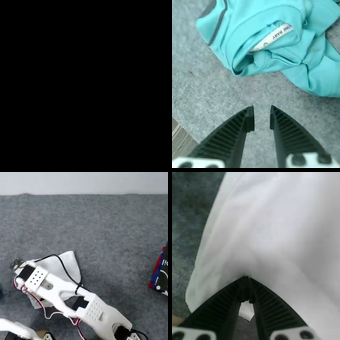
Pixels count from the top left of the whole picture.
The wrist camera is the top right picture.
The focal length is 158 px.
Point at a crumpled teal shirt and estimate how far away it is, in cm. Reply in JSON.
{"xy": [284, 45], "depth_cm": 18.1}
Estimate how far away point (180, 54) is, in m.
0.256
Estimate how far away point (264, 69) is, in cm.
20.9
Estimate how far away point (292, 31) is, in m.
0.172
